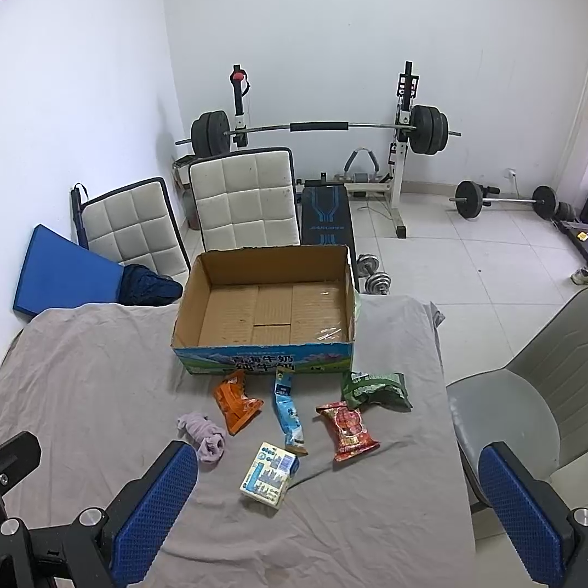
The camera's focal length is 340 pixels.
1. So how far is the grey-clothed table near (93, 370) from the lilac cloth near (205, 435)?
around 346 millimeters
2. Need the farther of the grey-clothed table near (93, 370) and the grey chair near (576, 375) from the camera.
the grey chair
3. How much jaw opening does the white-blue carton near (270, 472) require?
around 69 millimeters
